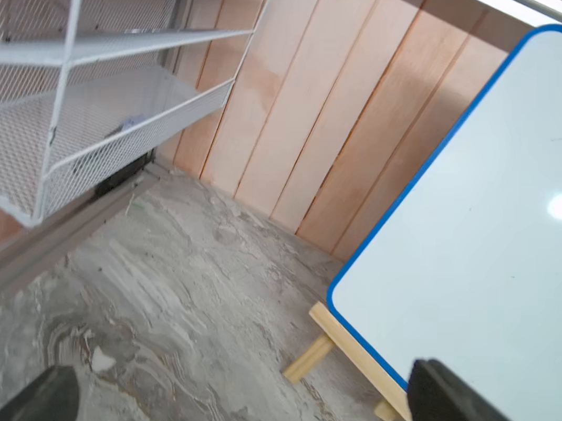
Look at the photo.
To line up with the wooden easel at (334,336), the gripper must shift right.
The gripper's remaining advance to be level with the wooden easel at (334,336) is 0.15 metres.
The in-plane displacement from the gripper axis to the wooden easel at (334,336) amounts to 0.08 metres to the right and 0.17 metres down.
